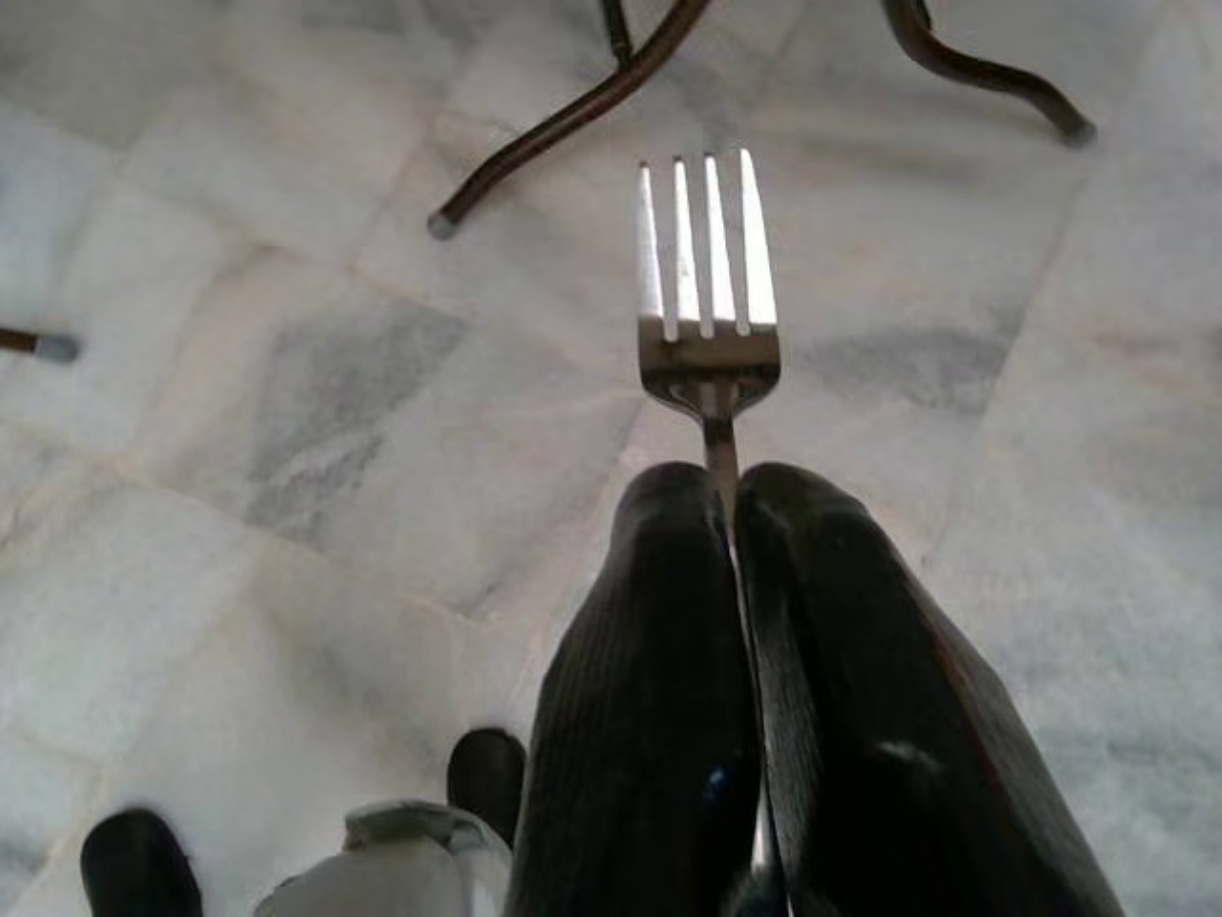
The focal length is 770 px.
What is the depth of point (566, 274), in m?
0.749
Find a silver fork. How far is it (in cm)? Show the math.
Pixel: (711, 367)
Edge pixels: (640, 351), (777, 340)
Apparent size = sqrt((777 - 640)^2 + (351 - 340)^2) = 137 px
Physical size: about 2.2 cm
Distance = focal length * physical size / apparent size = 770 * 2.2 / 137 = 12.4 cm
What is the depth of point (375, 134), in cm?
83.2
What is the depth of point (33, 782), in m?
0.644
